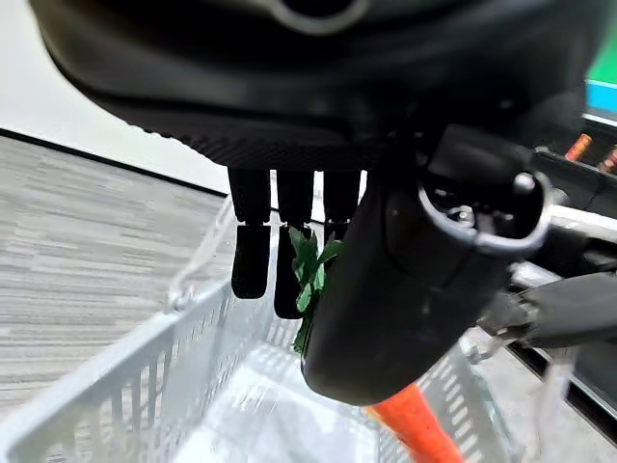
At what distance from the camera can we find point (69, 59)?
1.88 inches

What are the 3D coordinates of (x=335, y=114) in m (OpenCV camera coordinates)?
(0.002, -0.024, 0.055)

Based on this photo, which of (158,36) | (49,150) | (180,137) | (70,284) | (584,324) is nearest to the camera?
(158,36)

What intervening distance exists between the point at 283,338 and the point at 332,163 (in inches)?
17.84

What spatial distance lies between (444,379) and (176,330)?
0.318 metres

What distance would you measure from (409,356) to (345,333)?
0.016 metres

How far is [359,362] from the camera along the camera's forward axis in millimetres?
78

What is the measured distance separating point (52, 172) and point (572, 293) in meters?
1.749

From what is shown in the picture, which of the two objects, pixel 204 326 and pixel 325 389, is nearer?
pixel 325 389

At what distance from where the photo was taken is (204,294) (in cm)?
27.9

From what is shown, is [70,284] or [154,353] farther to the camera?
[70,284]

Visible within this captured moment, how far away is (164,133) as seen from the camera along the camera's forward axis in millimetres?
68

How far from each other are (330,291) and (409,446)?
14.6 cm

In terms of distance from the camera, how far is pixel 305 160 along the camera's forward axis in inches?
3.35

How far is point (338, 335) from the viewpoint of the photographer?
0.249ft

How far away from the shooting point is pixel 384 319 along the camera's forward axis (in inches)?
2.54

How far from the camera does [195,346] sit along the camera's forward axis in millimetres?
283

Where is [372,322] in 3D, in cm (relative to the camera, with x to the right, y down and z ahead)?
(1.1, 1.8, 6.7)

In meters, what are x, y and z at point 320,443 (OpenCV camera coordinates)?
(-0.005, 0.265, 0.390)

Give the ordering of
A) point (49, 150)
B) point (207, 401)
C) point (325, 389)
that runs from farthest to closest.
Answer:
1. point (49, 150)
2. point (207, 401)
3. point (325, 389)

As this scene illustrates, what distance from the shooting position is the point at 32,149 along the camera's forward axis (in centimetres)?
132.9

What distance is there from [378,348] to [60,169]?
175.5 centimetres

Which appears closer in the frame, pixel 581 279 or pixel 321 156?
pixel 321 156
